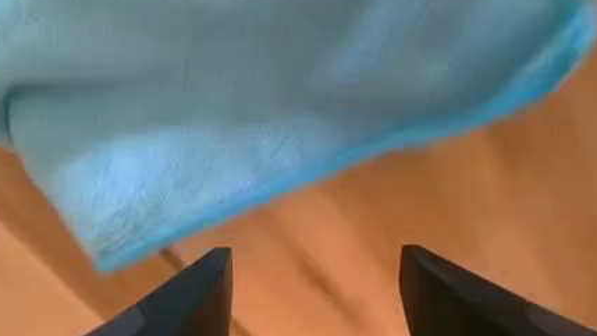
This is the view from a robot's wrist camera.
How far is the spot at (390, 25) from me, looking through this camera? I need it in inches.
5in.

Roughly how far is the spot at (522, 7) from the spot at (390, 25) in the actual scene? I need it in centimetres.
3cm.

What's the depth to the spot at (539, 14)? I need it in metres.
0.12m.

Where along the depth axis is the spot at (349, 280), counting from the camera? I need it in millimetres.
153mm.

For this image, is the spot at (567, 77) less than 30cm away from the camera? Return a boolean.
True

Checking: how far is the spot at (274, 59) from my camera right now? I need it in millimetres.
123mm.

